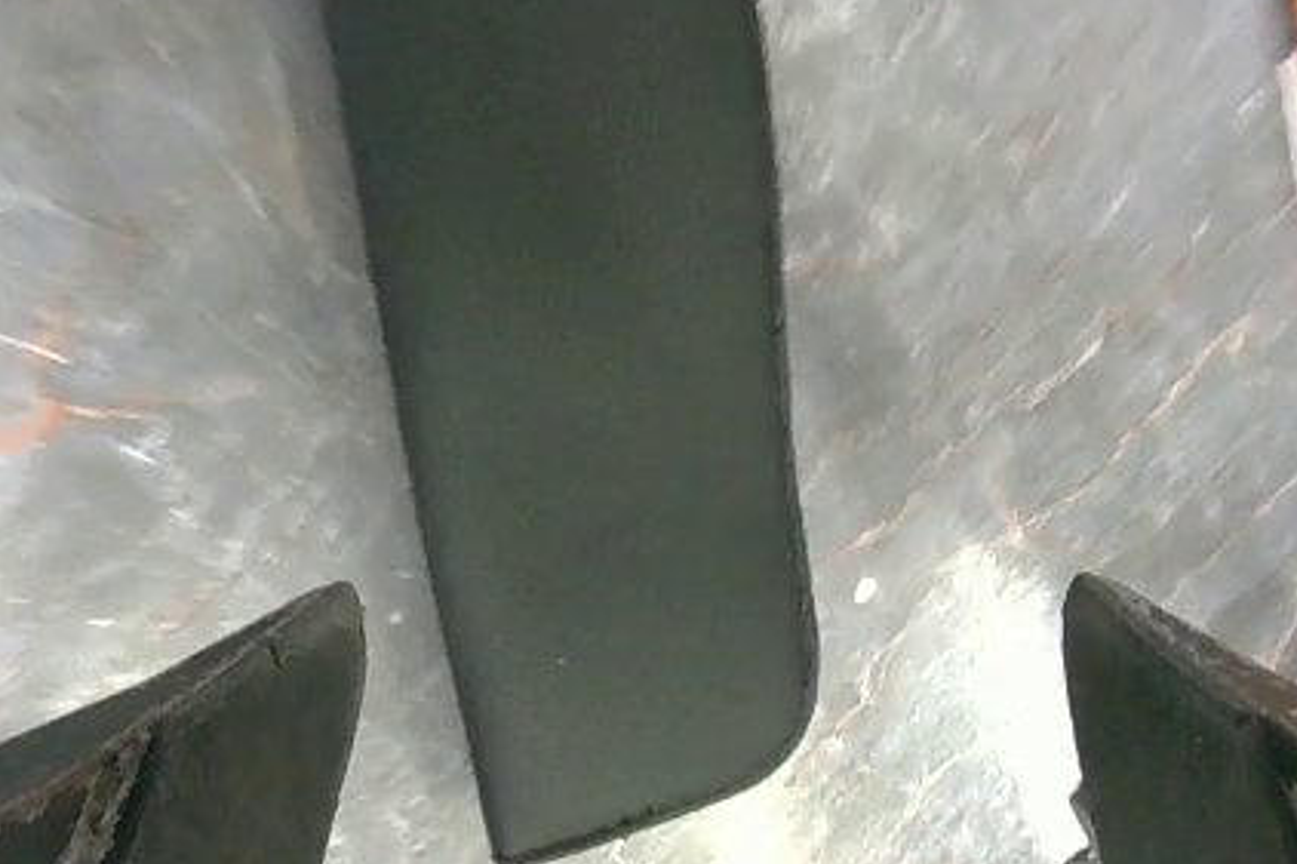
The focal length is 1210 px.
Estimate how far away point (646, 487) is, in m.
0.28
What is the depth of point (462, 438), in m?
0.26
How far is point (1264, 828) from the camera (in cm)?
9.4
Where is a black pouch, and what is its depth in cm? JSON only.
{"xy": [548, 53], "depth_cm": 24.5}
